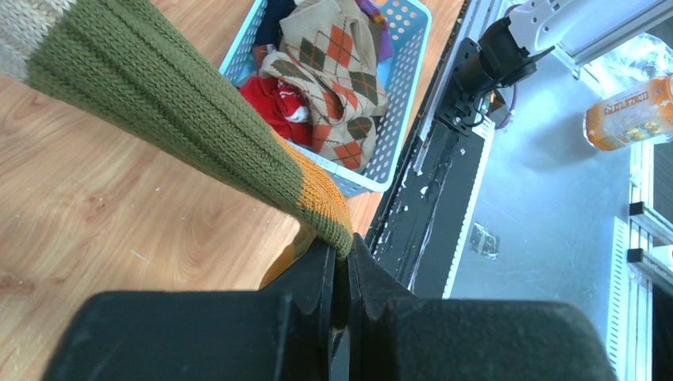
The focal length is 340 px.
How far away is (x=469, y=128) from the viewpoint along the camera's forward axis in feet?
1.866

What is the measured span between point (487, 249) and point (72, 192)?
1.736 feet

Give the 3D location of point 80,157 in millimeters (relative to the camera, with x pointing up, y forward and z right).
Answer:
(36, 338, -261)

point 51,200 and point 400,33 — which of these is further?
point 400,33

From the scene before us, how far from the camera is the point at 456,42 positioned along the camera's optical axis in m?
0.625

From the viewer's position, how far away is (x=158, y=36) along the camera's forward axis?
0.068 metres

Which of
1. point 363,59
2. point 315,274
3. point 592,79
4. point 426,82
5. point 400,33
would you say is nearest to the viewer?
point 315,274

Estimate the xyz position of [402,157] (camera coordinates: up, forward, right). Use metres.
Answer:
(0.055, 0.520, 0.091)

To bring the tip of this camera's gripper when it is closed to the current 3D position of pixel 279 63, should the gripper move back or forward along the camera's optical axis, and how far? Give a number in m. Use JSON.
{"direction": "forward", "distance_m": 0.210}

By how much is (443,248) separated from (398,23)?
0.336 metres

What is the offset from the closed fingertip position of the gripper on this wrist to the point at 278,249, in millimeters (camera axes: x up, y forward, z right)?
(-46, 247, -73)

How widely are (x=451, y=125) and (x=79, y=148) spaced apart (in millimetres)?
494

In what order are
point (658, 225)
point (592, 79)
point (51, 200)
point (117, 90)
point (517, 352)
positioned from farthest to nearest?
1. point (592, 79)
2. point (658, 225)
3. point (51, 200)
4. point (117, 90)
5. point (517, 352)

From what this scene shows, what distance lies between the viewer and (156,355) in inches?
1.20

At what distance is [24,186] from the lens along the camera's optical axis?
31.4 cm

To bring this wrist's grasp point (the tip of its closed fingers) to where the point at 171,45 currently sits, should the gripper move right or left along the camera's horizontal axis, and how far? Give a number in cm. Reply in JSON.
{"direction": "left", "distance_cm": 3.5}

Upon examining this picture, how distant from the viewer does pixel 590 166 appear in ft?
2.294

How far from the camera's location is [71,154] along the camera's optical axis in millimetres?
335

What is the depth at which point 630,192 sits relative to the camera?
0.738m

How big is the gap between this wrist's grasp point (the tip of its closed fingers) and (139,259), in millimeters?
279

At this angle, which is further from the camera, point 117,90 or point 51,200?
point 51,200

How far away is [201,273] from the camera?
357 mm

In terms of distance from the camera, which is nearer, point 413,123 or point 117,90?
point 117,90

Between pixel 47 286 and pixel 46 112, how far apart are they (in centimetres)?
16.9

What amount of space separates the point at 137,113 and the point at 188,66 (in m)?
0.014

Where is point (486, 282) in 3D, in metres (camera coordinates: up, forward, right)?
(-0.131, 0.507, 0.215)

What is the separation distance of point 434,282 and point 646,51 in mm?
701
